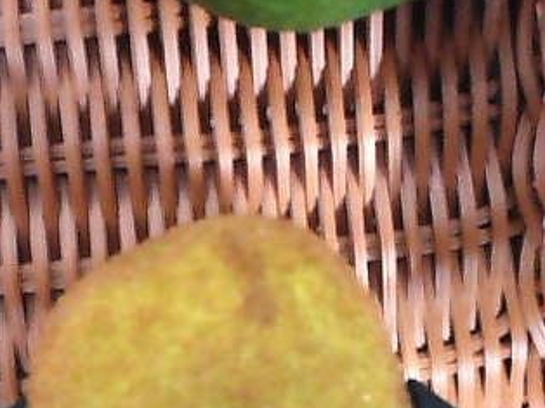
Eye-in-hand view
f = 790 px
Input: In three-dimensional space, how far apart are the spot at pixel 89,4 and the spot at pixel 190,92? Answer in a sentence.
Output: The 3D distance between the spot at pixel 89,4 and the spot at pixel 190,92 comes to 25 millimeters.
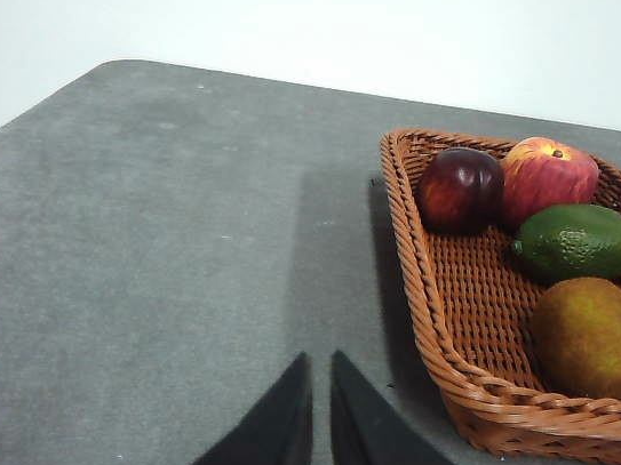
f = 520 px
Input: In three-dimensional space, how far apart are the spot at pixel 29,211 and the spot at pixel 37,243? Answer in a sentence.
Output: The 3D distance between the spot at pixel 29,211 and the spot at pixel 37,243 comes to 42 millimeters.
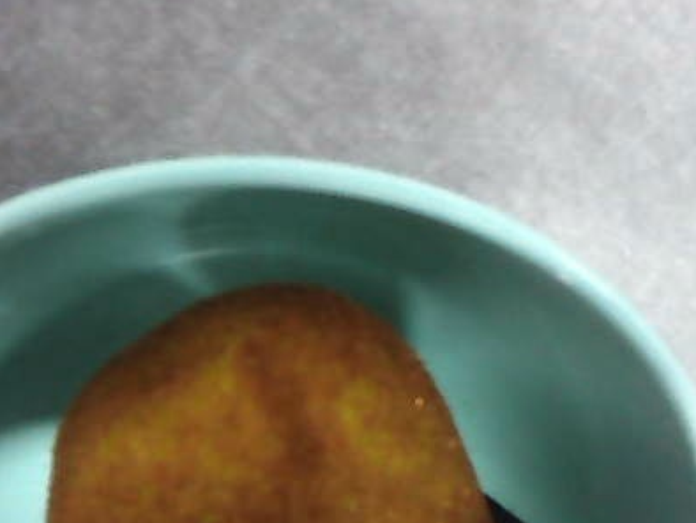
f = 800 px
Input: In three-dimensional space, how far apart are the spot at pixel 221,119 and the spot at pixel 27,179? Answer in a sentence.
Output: The 3D distance between the spot at pixel 221,119 and the spot at pixel 27,179 comes to 34 millimeters.
